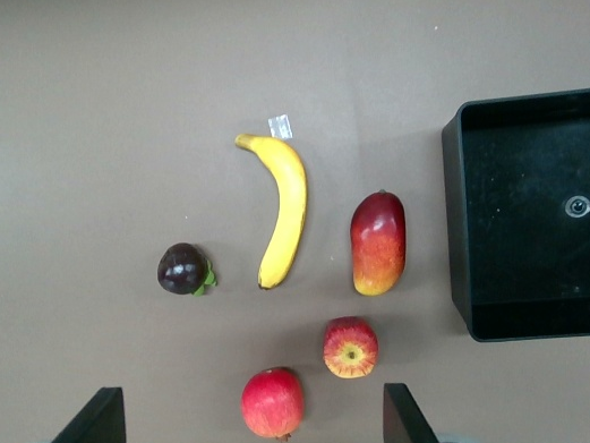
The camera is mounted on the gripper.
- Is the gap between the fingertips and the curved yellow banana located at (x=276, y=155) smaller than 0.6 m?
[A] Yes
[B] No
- [A]
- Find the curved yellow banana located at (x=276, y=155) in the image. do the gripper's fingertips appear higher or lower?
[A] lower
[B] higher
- [A]
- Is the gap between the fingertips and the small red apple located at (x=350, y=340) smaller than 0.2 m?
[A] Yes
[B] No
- [B]
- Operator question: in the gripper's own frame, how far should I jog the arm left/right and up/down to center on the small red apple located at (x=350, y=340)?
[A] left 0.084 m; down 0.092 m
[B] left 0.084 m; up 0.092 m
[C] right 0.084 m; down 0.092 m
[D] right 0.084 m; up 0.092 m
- [C]
